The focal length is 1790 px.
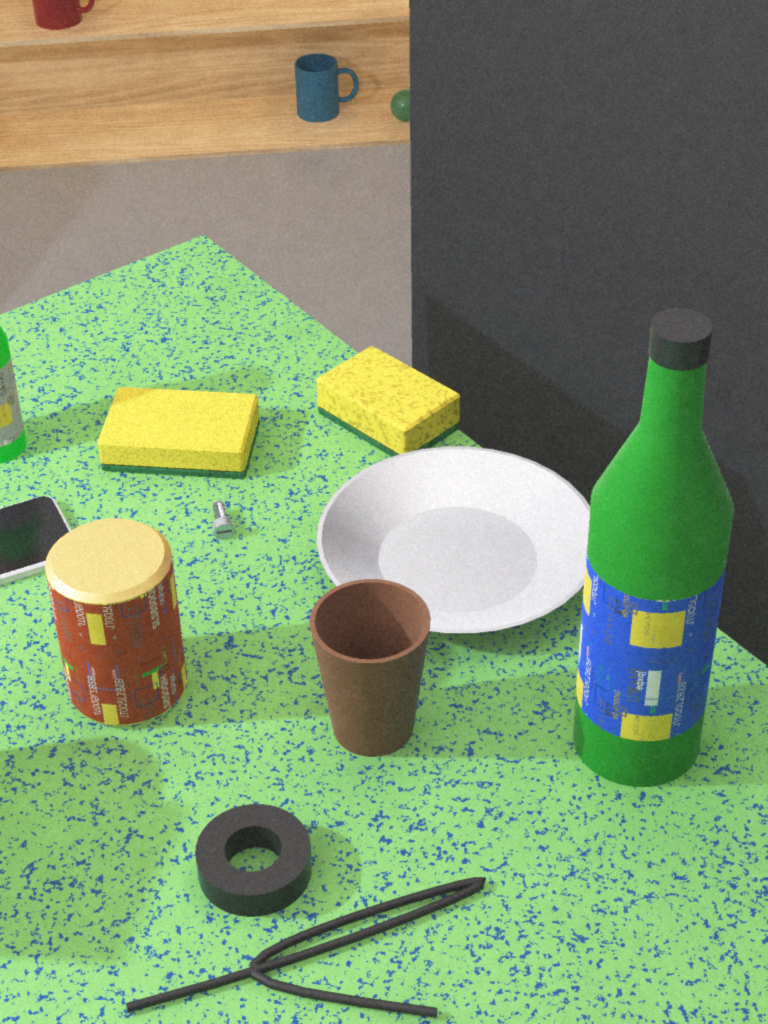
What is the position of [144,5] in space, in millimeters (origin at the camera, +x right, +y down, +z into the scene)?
(-408, -863, 3054)

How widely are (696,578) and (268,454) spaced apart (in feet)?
1.422

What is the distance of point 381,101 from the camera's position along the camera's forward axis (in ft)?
10.708

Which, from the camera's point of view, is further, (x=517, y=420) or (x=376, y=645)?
(x=517, y=420)

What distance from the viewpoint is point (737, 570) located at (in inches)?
58.95

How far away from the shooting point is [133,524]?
106.9cm

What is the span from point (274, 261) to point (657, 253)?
1.528 meters

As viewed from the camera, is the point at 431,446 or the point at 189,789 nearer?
the point at 189,789

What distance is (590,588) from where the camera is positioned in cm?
98.4

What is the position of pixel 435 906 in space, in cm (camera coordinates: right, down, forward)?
(2.8, 21.6, 98.2)

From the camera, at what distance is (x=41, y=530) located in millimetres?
1222

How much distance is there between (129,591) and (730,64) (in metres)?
0.582

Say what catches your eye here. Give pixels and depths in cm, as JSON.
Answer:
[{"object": "can", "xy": [117, 621], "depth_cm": 103.3}, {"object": "bolt", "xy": [222, 522], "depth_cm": 121.5}]

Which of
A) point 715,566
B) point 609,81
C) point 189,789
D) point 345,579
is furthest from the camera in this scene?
point 609,81

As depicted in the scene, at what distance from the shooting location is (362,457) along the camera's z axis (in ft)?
4.233

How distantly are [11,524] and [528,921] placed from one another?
1.537ft

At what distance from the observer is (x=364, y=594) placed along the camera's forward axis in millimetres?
1061

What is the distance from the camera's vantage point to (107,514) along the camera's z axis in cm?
124.7
